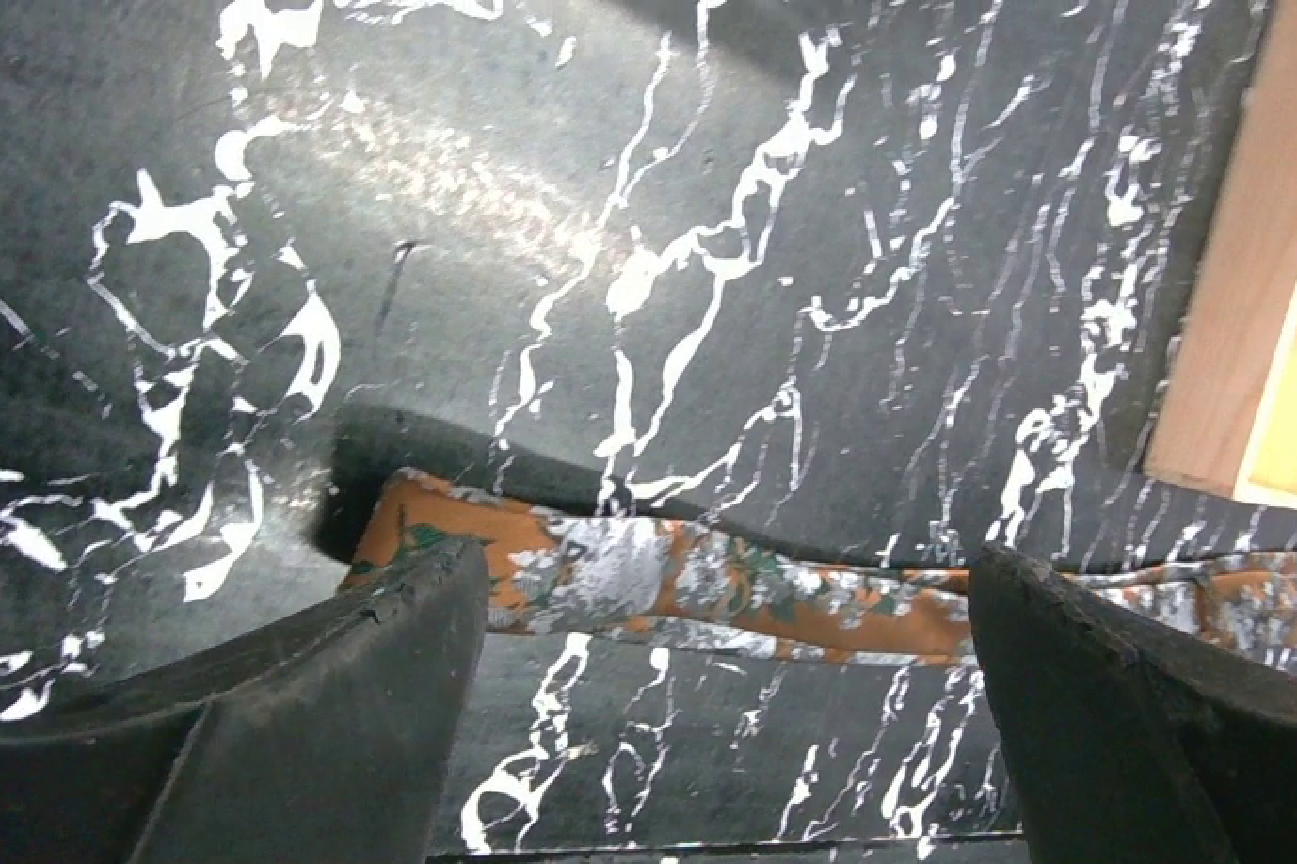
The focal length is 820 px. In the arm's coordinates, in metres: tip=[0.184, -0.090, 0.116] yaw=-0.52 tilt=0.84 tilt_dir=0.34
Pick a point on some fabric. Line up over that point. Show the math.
Fabric: pixel (633, 578)
Going straight down, the gripper lands at: (512, 440)
Offset right in the image ≈ 0.025 m
Offset up in the image ≈ -0.040 m
Image right, in the arm's axes = (cos(yaw), sin(yaw)) = (cos(-0.52), sin(-0.52)) = (0.868, -0.497)
Image up, in the arm's axes = (-sin(yaw), cos(yaw)) = (0.497, 0.868)
Move = offset right × image right + offset up × image up = 0.025 × (0.868, -0.497) + (-0.040) × (0.497, 0.868) = (0.002, -0.047) m
Target = tip + move = (0.184, -0.090) + (0.002, -0.047) = (0.186, -0.137) m
Length of the move = √(0.002² + (-0.047)²) = 0.047 m
Already lined up (within 0.02 m)? 0.047 ≥ 0.02, so no
